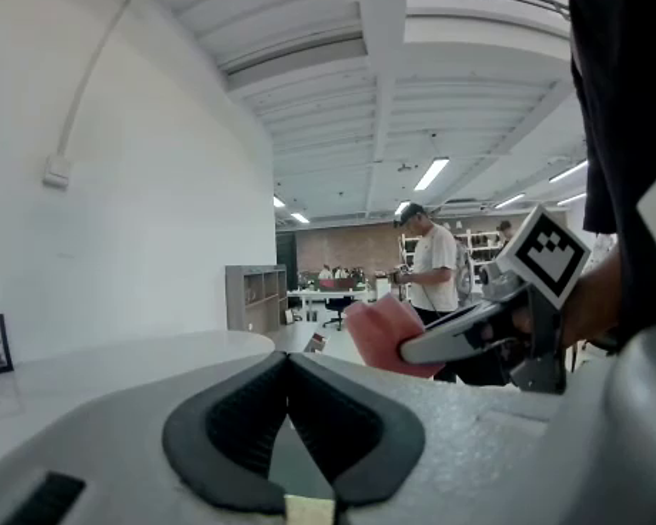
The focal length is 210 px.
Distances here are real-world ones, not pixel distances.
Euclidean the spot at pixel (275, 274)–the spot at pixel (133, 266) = 4.3 feet
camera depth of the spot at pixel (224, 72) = 4.1 feet
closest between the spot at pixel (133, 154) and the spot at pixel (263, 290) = The spot at pixel (133, 154)
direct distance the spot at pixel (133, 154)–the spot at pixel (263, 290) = 4.1 feet
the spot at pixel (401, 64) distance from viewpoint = 4.0 feet
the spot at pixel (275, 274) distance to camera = 6.2 feet
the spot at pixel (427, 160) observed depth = 10.6 feet
